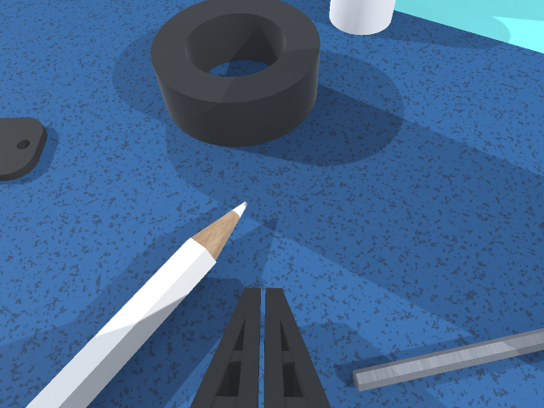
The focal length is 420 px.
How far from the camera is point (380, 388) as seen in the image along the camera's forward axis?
0.094 metres

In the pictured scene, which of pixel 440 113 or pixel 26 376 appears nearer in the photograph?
pixel 26 376

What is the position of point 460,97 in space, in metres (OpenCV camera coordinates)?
(0.064, -0.036, 0.143)

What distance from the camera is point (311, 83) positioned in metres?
0.131

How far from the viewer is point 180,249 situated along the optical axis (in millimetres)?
104

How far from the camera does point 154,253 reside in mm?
114

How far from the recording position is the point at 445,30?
0.535ft

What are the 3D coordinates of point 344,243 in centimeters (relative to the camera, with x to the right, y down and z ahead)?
(2.0, 1.1, 11.4)

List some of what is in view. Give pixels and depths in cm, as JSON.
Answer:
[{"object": "pencil", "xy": [137, 319], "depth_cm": 9.4}]

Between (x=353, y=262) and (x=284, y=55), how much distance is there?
0.066m

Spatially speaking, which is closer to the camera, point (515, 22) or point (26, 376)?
point (26, 376)

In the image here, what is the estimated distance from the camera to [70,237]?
0.387ft

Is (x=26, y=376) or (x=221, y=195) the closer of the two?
(x=26, y=376)

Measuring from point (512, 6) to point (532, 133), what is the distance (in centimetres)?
7.2

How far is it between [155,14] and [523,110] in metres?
0.146

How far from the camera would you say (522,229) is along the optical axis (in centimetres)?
11.4

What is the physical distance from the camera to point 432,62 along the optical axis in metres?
0.153

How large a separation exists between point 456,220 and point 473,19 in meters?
0.099
